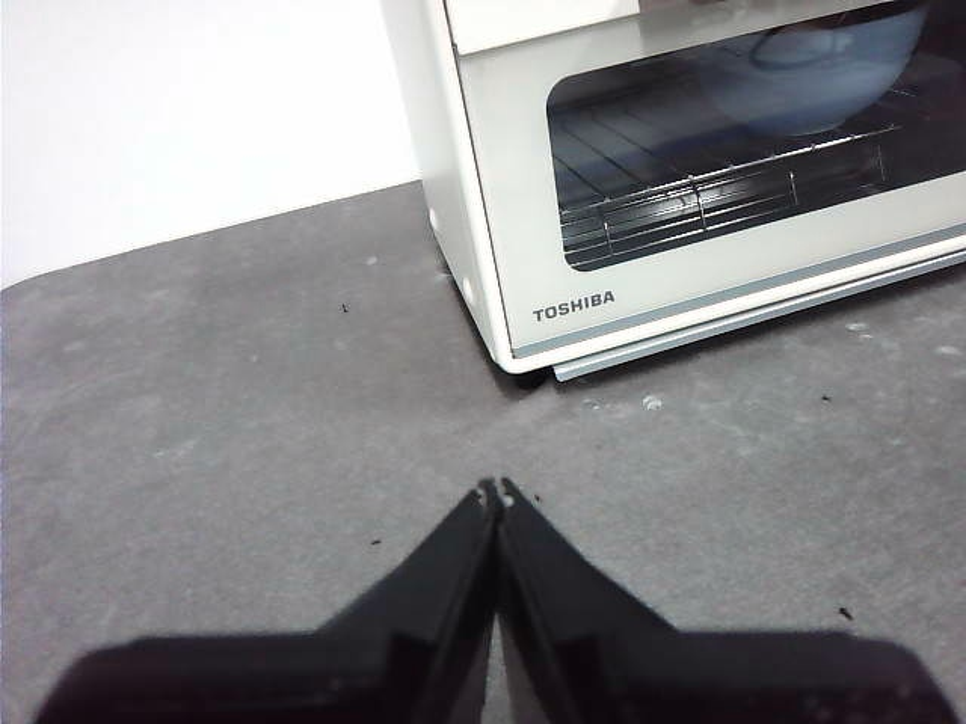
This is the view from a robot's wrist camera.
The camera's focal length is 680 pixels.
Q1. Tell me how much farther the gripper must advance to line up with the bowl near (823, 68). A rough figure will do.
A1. 9 in

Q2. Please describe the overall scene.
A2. A white Toshiba toaster oven stands on a mottled grey surface in front of a white background, with a bowl visible through its glass door. The dark jaws of a gripper extend into view from the bottom edge. The surface is otherwise mostly clear, apart from a few small dark specks and pale marks.

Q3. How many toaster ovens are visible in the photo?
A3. One toaster oven.

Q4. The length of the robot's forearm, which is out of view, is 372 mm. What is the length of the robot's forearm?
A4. 372 mm.

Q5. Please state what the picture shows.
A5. The picture shows a dark gripper above a grey surface, facing a white Toshiba toaster oven that has a bowl inside.

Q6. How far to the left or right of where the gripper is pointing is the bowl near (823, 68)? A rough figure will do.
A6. right 6 in

